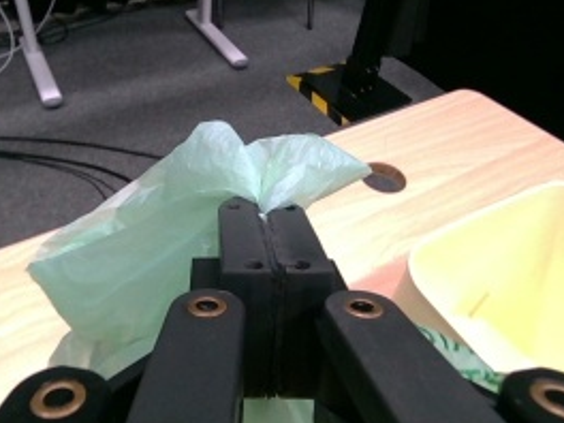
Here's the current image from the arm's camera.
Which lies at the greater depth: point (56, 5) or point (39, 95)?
point (56, 5)
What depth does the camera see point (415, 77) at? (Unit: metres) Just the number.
1.77
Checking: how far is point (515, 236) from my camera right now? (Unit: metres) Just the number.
0.33
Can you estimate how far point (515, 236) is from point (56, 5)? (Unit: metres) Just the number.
2.19
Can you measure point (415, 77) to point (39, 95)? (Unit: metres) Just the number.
1.36
